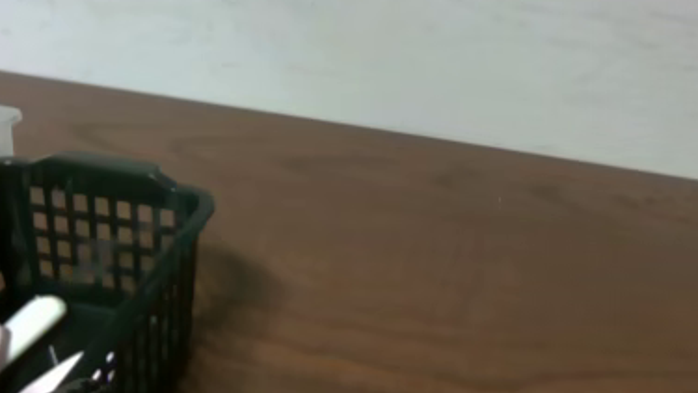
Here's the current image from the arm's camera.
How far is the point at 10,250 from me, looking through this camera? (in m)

Depth: 0.337m.

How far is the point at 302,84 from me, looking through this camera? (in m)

Depth: 0.603m.

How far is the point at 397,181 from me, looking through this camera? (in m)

Depth: 0.531m.

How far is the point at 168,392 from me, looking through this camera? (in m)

Depth: 0.312m.

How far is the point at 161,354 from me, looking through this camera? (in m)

Depth: 0.296m.

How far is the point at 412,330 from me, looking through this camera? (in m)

Depth: 0.365m.

